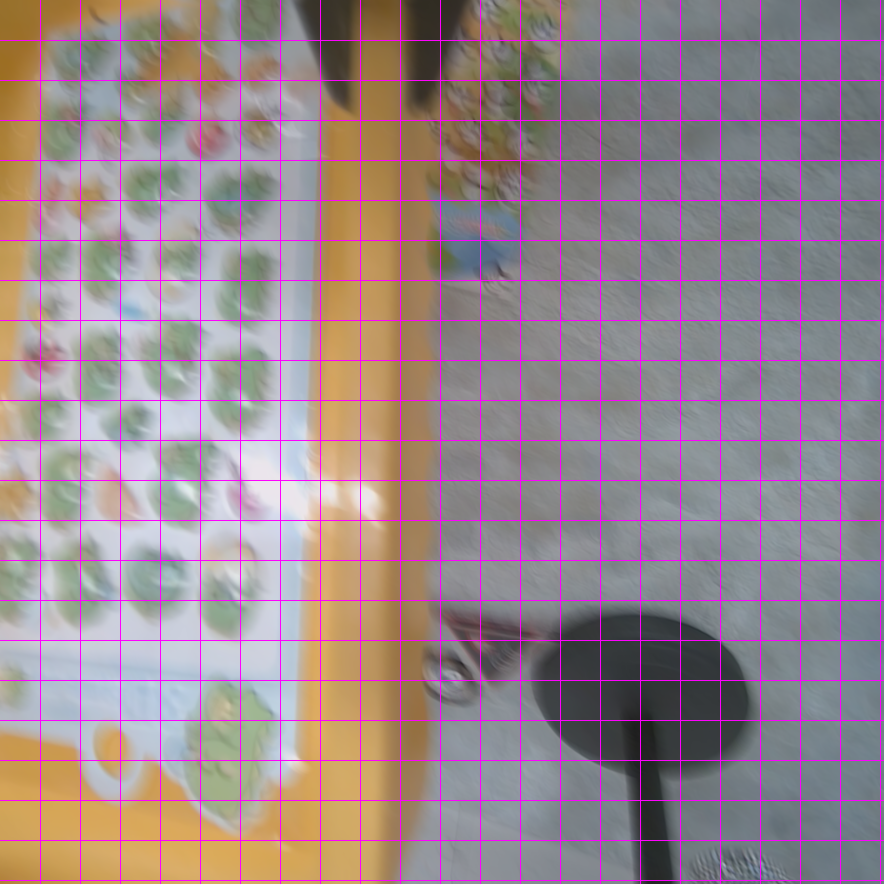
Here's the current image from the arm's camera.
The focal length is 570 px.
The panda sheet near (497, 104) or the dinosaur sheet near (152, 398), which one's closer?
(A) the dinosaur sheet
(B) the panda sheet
A
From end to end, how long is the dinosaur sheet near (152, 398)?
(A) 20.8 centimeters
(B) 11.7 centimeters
A
